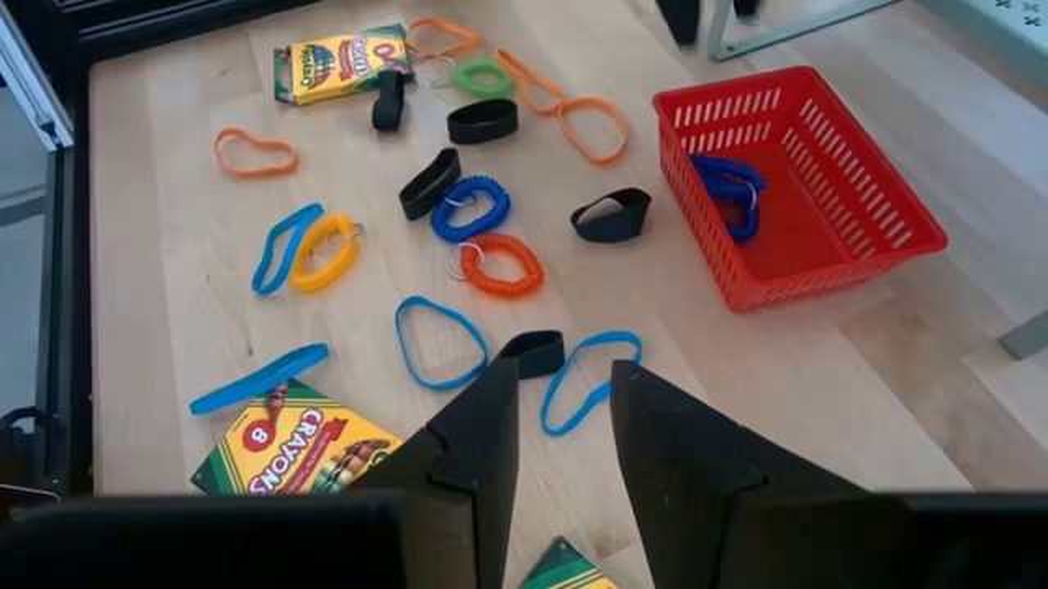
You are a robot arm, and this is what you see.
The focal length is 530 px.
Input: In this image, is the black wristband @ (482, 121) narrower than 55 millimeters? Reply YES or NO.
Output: YES
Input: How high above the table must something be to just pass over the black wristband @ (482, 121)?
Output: It reaches 19 millimeters.
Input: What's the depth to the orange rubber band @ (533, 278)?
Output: Maybe 335 millimeters.
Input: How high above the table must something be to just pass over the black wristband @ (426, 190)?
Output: It reaches 19 millimeters.
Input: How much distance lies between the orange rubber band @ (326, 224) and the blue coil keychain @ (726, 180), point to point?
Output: Close to 272 millimeters.
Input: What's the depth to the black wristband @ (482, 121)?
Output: About 394 millimeters from the camera.
